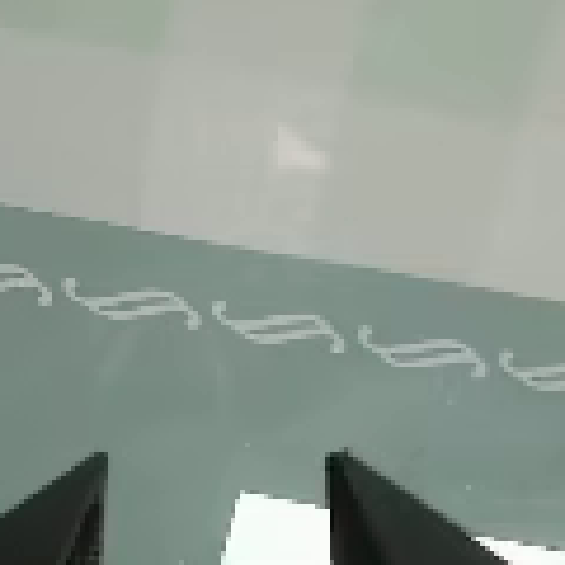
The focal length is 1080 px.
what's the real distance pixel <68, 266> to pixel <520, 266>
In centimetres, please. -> Measured point to point, pixel <68, 266> and pixel <520, 266> are 11.5 centimetres apart.
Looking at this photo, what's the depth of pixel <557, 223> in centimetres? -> The estimated depth of pixel <557, 223> from the camera is 27.6 centimetres.
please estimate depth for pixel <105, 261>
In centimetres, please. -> In camera coordinates, pixel <105, 261> has a depth of 27.0 centimetres.
